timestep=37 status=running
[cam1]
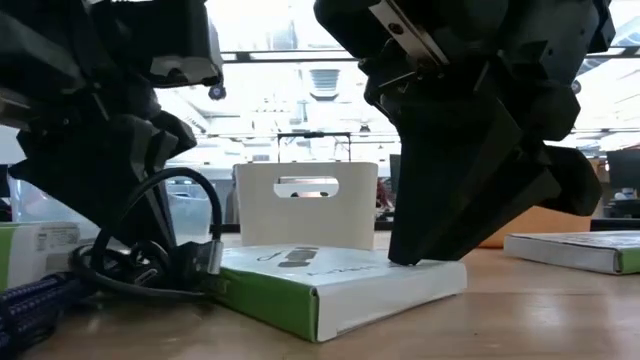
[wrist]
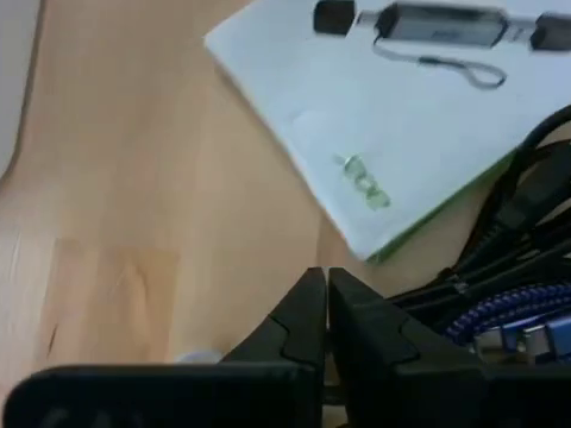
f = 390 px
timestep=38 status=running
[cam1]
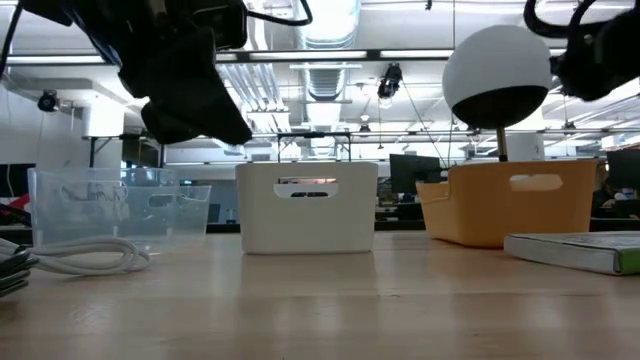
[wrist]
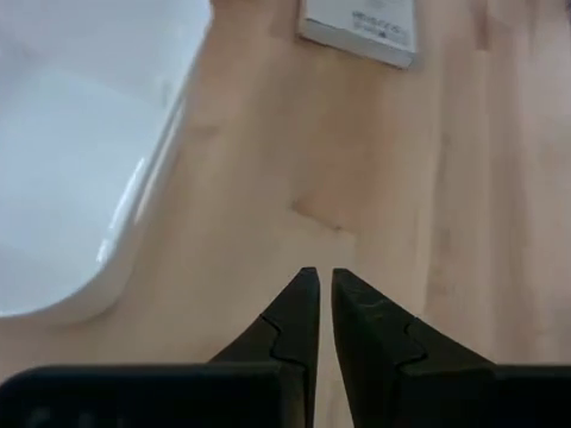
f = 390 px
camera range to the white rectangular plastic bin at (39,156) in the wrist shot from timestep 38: 7.5 in
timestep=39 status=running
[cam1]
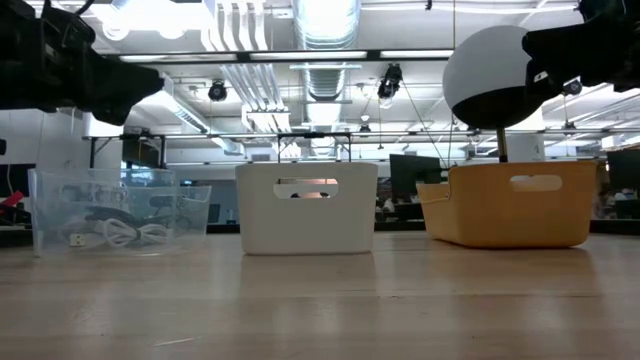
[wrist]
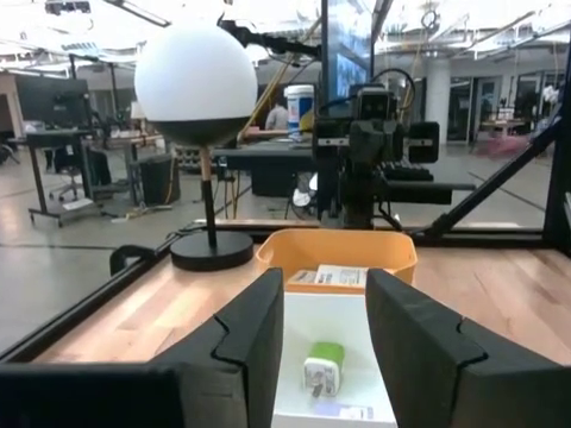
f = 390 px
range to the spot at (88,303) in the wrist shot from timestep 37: 5.0 in
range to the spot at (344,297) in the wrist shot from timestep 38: 3.3 in
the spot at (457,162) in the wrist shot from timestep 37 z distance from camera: 4.4 in
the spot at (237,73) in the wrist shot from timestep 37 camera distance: 5.0 in
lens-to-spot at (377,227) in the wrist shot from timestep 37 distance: 4.3 in
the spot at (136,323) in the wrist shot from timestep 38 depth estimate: 6.8 in
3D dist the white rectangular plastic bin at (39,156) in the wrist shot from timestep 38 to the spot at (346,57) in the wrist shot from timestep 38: 7.9 in
